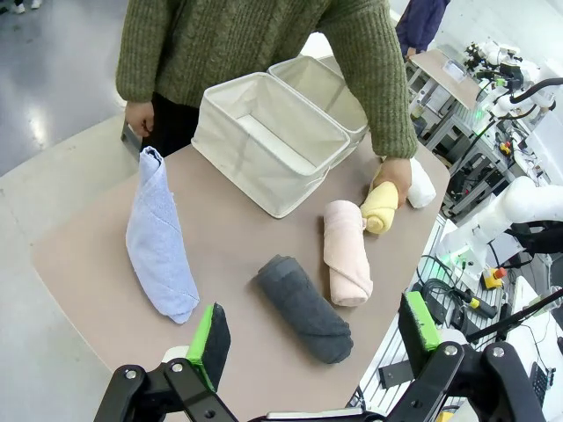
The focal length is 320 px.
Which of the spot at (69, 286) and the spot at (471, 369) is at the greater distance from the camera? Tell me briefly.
That's the spot at (69, 286).
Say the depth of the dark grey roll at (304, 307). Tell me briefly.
Roughly 49.9 cm from the viewpoint.
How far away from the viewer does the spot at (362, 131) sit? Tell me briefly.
The camera is 76.4 cm from the spot at (362, 131).
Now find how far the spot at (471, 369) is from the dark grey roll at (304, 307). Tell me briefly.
The distance is about 43.0 cm.
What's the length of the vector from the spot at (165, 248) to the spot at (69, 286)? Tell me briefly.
The distance is about 19.5 cm.
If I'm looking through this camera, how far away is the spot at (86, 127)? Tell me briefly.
I'd estimate 164.7 cm.
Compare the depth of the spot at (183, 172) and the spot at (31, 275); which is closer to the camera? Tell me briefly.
Looks like the spot at (183, 172).
